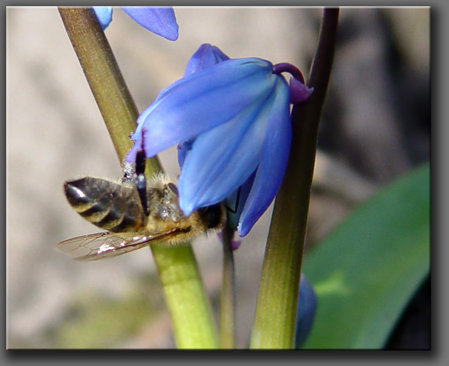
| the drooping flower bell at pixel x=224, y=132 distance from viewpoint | 6.7cm. |
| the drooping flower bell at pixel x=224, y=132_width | 1.3cm. |
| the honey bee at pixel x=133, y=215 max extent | 1.2cm. |
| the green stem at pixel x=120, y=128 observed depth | 7.5cm. |
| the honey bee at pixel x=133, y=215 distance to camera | 7.3cm. |
